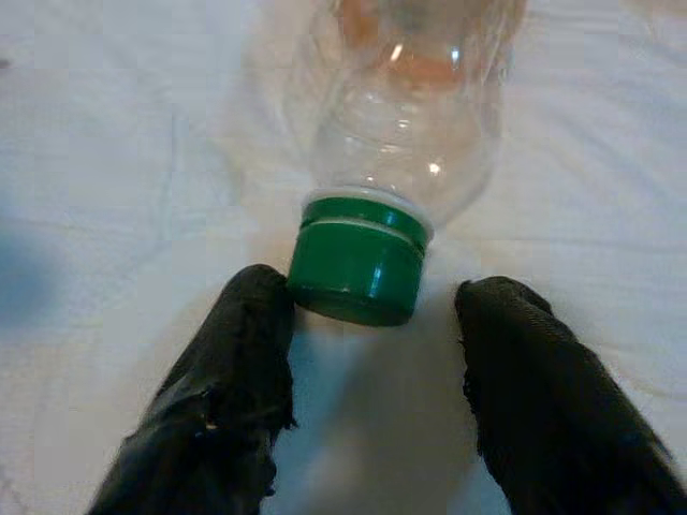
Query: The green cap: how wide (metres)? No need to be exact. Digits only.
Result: 0.03
